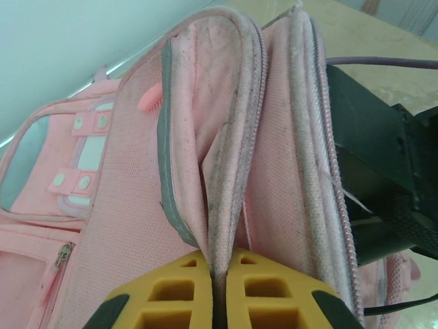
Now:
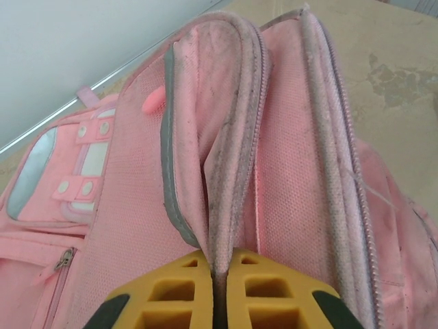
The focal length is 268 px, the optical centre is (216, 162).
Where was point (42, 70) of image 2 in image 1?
[35, 71]
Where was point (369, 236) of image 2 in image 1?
moved
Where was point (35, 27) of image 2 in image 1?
[27, 31]
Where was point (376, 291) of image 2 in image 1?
moved
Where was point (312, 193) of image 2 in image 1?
moved
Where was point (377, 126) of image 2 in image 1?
hidden
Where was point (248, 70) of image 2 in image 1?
moved
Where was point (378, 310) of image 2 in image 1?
moved
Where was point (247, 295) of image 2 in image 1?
on the gripper
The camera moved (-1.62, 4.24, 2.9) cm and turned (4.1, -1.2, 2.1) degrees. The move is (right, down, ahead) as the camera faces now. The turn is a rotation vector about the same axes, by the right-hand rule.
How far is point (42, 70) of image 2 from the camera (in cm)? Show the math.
Match in image 1: (35, 71)
Lens distortion: small
Without the rotation = (35, 71) rotated by (-4.1, 1.2, -2.1) degrees = (44, 99)
Disparity in y = 99 − 70 = 29 px
Pixels from centre = 99 − 162 = -63 px
Depth = (focal length × move down − pixels from centre × move ahead) ÷ disparity = (268 × 4.24 − (-63) × 2.9) ÷ 29 = (1136.32 − (-182.7)) ÷ 29 = 1319.02 ÷ 29 = 45.5 cm
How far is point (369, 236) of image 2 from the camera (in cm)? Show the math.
Match in image 1: it moved, so can't triangulate
Estimated depth ≈ 7.8 cm
